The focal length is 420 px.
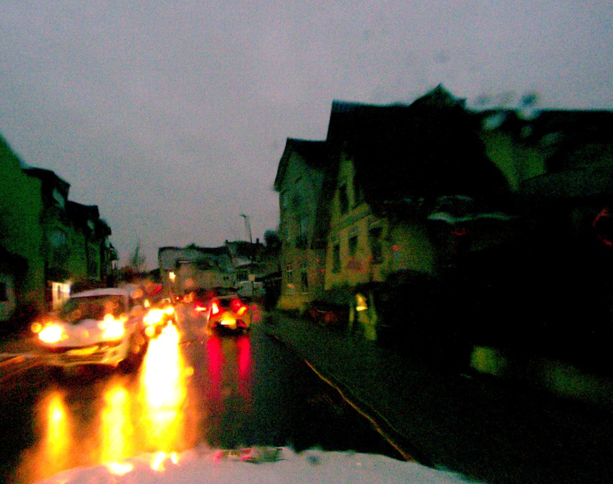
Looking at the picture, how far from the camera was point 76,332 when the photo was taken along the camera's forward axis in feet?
25.7

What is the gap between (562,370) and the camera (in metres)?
5.55

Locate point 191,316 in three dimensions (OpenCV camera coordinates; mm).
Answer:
(-4397, 2777, 15118)

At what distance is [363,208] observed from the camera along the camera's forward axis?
17.1 m

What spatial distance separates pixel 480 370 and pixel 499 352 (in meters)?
0.44

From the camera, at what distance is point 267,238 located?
2236 inches

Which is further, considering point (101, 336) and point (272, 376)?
point (101, 336)

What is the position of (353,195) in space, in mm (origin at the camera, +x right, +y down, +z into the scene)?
(1776, -1842, 18311)

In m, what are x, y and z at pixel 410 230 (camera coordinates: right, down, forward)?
(3.20, -0.30, 14.30)

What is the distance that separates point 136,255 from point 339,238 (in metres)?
33.1

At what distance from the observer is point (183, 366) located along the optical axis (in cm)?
824

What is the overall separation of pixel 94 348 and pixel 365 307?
25.0ft

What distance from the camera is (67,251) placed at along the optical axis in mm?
26287

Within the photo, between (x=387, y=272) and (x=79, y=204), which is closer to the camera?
(x=387, y=272)

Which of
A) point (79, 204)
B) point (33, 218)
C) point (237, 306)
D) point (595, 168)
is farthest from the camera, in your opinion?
point (79, 204)

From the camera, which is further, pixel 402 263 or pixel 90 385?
pixel 402 263

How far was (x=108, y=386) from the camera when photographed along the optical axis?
25.3 ft

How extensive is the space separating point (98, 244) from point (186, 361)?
33.2 metres

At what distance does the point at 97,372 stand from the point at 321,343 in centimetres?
618

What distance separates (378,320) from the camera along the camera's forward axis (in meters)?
14.2

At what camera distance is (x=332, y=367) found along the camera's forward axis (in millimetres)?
8148

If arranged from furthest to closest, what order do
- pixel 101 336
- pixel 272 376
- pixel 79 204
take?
pixel 79 204
pixel 101 336
pixel 272 376

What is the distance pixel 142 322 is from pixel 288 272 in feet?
81.0
